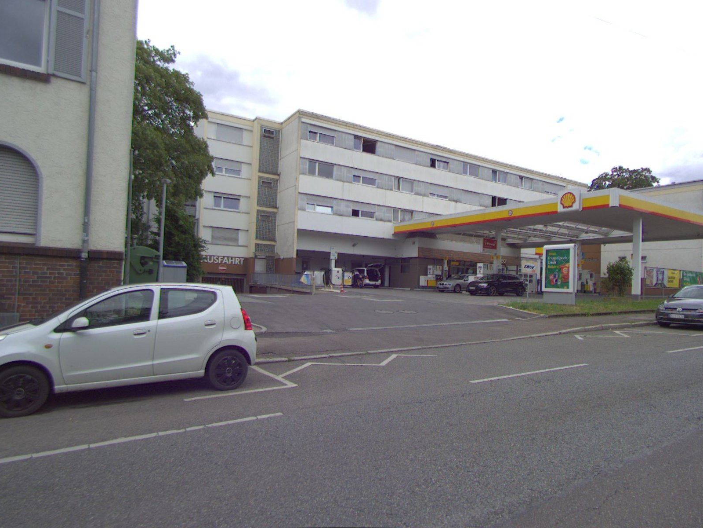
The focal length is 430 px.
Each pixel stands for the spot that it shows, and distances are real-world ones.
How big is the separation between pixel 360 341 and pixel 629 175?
61.7 metres

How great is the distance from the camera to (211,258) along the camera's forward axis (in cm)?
3419

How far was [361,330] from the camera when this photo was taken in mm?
11267

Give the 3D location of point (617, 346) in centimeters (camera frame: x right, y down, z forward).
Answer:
(584, 175, 960)

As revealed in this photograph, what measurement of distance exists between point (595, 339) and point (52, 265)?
39.8 ft

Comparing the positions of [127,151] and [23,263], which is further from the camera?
[127,151]

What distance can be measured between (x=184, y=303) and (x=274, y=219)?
1164 inches

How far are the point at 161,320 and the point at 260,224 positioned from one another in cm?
3052

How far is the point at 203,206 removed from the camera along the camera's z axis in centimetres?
3388

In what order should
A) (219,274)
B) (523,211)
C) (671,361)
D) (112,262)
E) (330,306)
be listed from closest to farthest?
(671,361) → (112,262) → (330,306) → (523,211) → (219,274)

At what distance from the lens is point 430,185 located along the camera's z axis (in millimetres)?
40495

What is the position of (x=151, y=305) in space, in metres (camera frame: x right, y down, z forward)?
(-2.59, 0.51, 5.55)

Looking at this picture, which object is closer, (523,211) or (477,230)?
(523,211)

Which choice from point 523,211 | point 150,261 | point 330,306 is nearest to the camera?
point 150,261

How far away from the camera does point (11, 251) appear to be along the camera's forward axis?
7.82 m

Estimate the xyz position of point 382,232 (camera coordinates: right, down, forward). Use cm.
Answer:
(262, -261, 3750)

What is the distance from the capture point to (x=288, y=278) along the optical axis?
2801 cm

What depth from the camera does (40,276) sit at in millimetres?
8051

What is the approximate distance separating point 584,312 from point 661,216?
50.8 feet

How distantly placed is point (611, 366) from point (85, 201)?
33.0ft

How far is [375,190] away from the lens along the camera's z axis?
1462 inches

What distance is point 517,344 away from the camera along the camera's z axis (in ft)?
32.7
